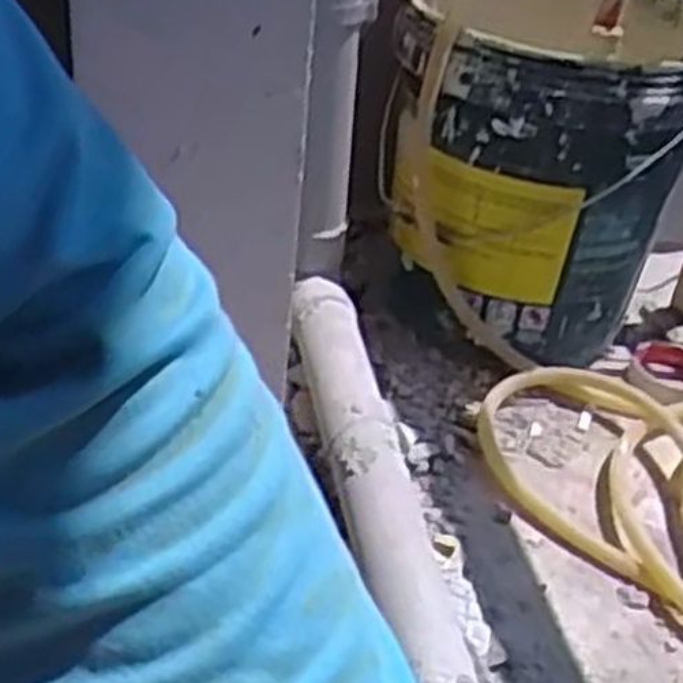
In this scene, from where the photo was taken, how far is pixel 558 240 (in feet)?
3.138

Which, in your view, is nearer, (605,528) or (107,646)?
(107,646)

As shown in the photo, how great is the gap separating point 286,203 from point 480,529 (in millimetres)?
343

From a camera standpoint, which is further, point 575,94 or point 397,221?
point 397,221

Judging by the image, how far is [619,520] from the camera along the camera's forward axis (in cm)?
91.3

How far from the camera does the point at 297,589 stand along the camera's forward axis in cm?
26.4

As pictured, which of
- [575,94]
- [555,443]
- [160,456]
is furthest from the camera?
[555,443]

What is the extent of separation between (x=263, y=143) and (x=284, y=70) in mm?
51

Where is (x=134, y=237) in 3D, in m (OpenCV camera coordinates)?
(-0.050, -0.025, 0.255)

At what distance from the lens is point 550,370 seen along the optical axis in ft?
3.369

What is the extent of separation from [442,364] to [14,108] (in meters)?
0.831

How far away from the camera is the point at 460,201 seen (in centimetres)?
98.5

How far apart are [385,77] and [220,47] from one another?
0.401 meters

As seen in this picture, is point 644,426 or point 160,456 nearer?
point 160,456

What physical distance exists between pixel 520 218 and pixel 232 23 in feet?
1.330

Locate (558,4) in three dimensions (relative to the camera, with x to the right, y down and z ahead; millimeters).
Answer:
(219, -340, 1096)

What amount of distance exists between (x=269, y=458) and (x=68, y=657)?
0.070 meters

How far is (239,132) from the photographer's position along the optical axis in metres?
0.681

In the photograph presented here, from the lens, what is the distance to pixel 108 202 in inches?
9.98

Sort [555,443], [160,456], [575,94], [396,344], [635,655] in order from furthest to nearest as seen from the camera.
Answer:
[396,344] → [555,443] → [575,94] → [635,655] → [160,456]

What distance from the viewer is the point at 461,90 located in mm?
914

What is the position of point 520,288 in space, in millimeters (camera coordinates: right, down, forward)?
(167, -49, 996)

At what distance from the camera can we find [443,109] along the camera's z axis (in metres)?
0.939
